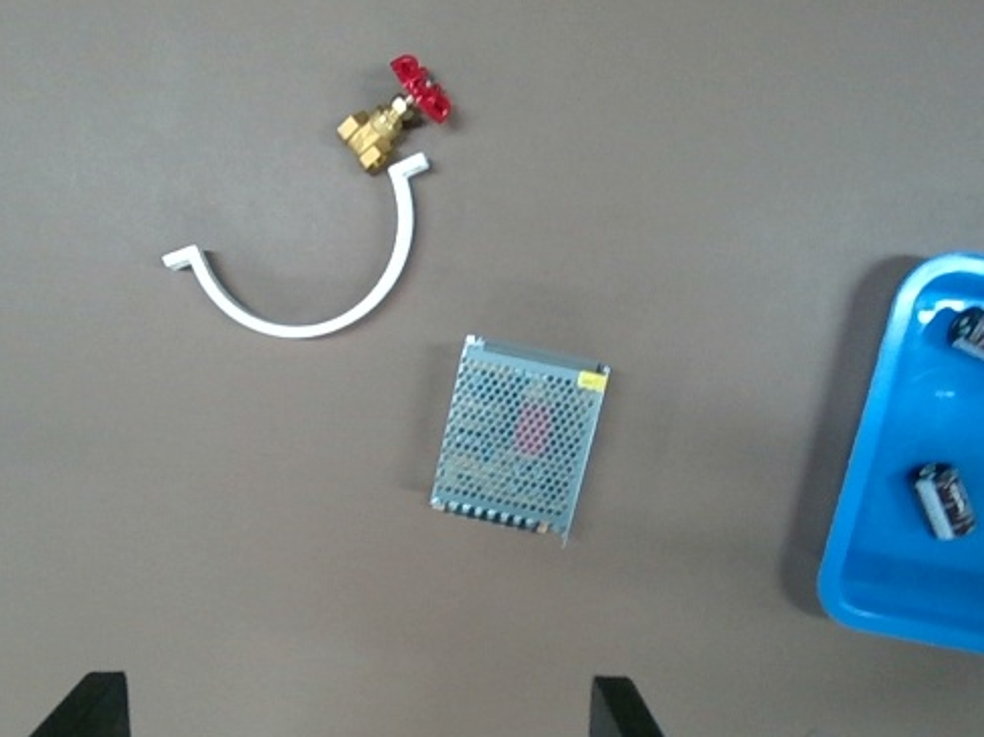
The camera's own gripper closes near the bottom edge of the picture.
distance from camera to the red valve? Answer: 503 millimetres
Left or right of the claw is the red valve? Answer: right
